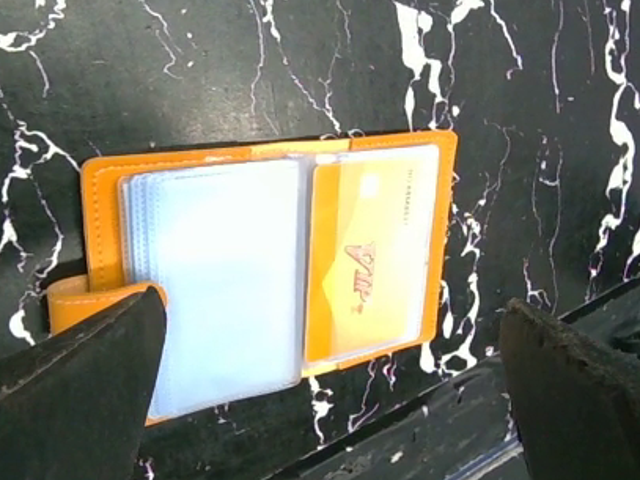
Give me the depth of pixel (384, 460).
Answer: ~12.9 inches
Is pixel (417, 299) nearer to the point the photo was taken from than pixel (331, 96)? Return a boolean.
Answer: false
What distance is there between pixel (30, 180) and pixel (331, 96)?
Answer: ~4.3 inches
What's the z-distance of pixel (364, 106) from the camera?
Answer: ~9.6 inches
